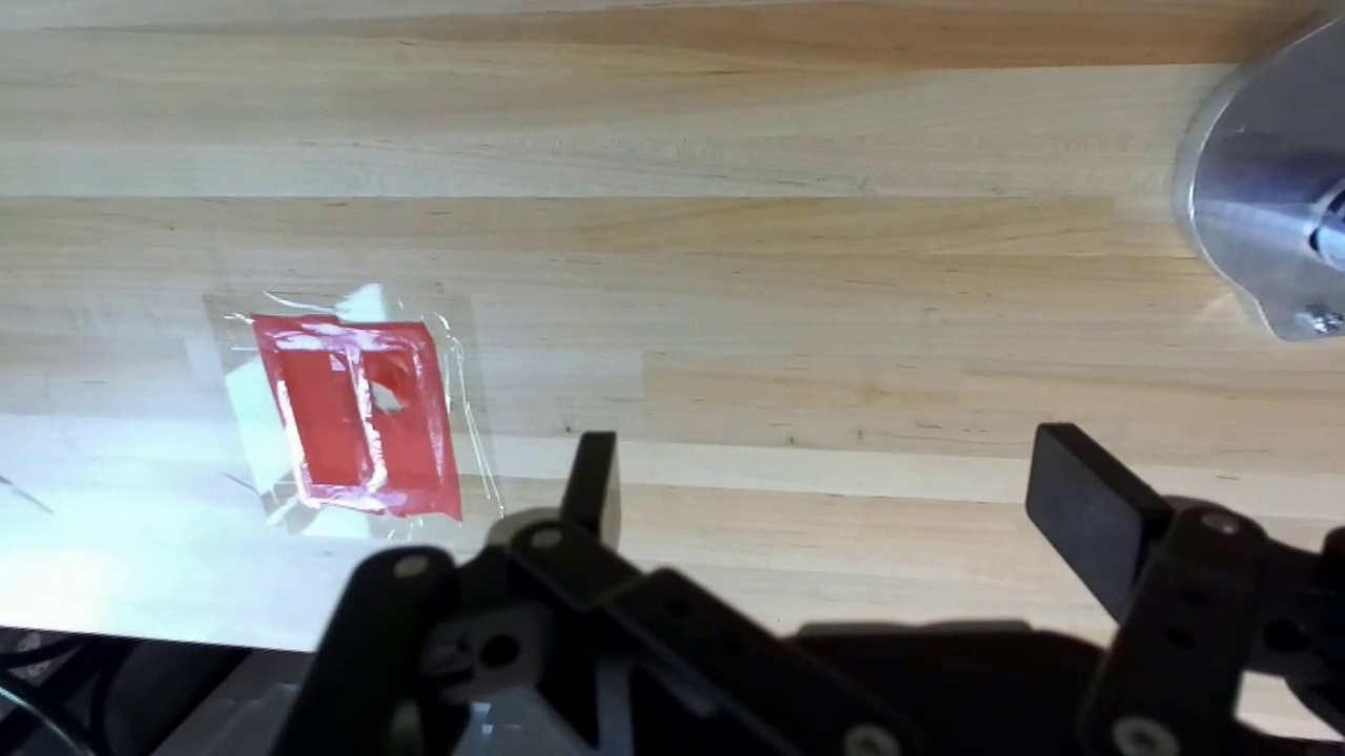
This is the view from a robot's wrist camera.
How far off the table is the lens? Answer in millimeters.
The camera is 455 mm above the table.

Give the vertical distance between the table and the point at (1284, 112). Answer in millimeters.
Relative to the table, the height of the point at (1284, 112) is 17 mm.

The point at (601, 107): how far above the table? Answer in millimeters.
Measured up from the table, the point at (601, 107) is at 0 mm.

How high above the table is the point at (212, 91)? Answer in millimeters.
Relative to the table, the height of the point at (212, 91) is 0 mm.

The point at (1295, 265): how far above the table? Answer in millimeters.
Relative to the table, the height of the point at (1295, 265) is 19 mm.

